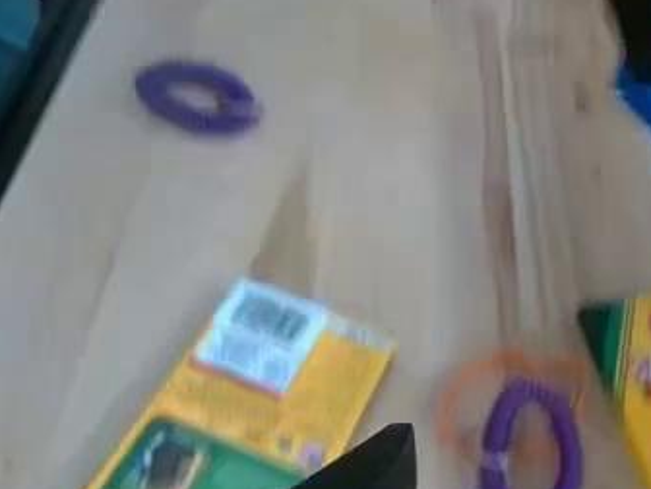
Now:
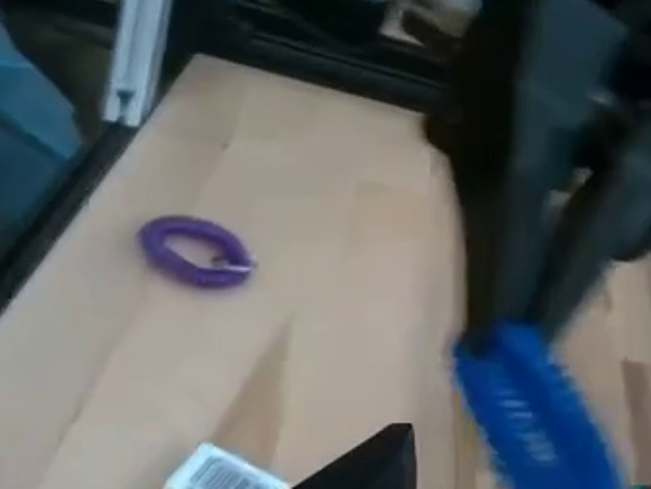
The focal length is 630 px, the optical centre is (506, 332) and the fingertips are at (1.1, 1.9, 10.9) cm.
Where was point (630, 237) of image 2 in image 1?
out of view
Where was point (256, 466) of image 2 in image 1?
[298, 296]
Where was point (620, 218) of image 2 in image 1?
out of view
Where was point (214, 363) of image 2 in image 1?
[238, 205]
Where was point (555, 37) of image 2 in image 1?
out of view
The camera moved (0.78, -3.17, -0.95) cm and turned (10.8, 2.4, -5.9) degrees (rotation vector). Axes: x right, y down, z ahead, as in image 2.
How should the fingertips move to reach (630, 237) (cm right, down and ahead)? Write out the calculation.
Same point in image 1: out of view, so can't triangulate
Depth ≈ 13.8 cm
Right of the camera = (x − centre x) × depth / focal length = (630 − 506) × 13.8 / 630 = 2.7 cm
Down from the camera = (y − centre y) × depth / focal length = (237 − 332) × 13.8 / 630 = -2.1 cm
From the fingertips = (right, down, depth) − fingertips = (2.7, -2.1, 13.8) − (1.1, 1.9, 10.9) = (1.6, -4.0, 2.9) cm
Would the fingertips close on that exact spot? no
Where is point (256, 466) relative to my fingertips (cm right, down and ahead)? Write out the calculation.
Same point in image 1: (298, 296)
Lens distortion: small
With the camera's turn undone = (298, 296) rotated by (-10.8, -2.4, 5.9) degrees = (266, 392)
Parallax in y = 392 − 466 = -74 px
Pixels from centre = 392 − 332 = 60 px
Depth = (focal length × move down − pixels from centre × move ahead) / parallax = (630 × (-3.17) − 60 × (-0.95)) / (-74) = (-1997.1 − (-57)) / (-74) = -1940.1 / (-74) = 26.2 cm
Right of the camera = (x − centre x) × depth / focal length = (256 − 506) × 26.2 / 630 = -10.4 cm
Down from the camera = (y − centre y) × depth / focal length = (466 − 332) × 26.2 / 630 = 5.6 cm
From the fingertips = (right, down, depth) − fingertips = (-10.4, 5.6, 26.2) − (1.1, 1.9, 10.9) = (-11.5, 3.7, 15.3) cm
Would the fingertips close on that exact spot? no
